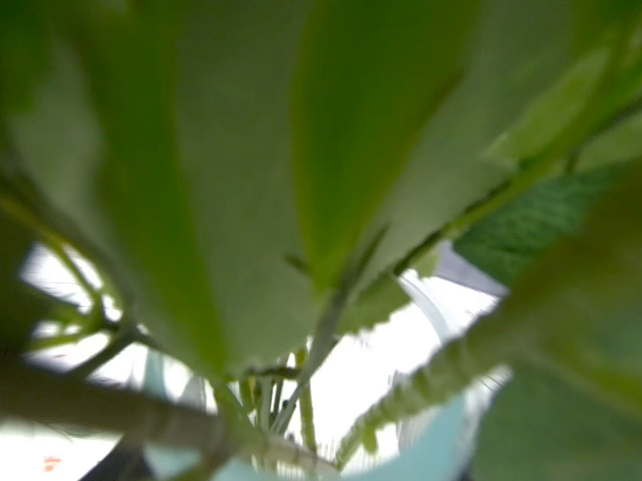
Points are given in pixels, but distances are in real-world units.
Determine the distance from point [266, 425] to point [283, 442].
I get 1.0 cm.
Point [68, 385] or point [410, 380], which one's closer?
Should be point [68, 385].
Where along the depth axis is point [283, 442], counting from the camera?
Approximately 11.5 cm.
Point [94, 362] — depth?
The camera is 6.0 cm from point [94, 362].
